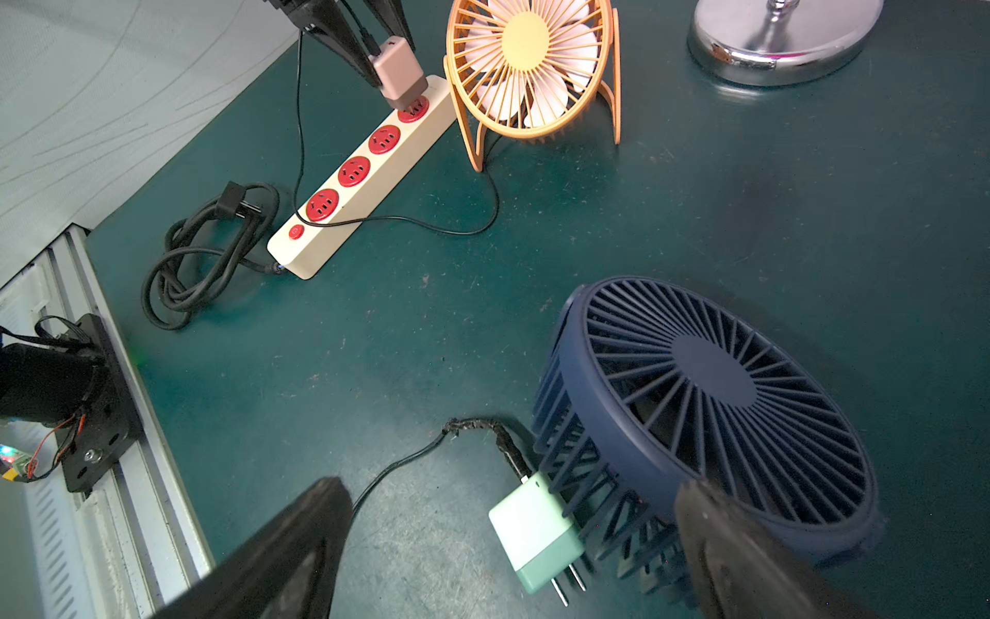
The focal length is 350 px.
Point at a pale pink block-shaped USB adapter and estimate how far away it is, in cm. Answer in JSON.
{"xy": [399, 72], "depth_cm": 32.4}
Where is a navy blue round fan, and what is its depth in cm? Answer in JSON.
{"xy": [712, 396], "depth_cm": 14.5}
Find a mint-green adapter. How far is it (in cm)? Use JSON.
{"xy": [535, 535], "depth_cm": 20.0}
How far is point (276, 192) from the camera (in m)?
0.407
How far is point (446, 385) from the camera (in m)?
0.280
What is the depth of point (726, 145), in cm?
30.7
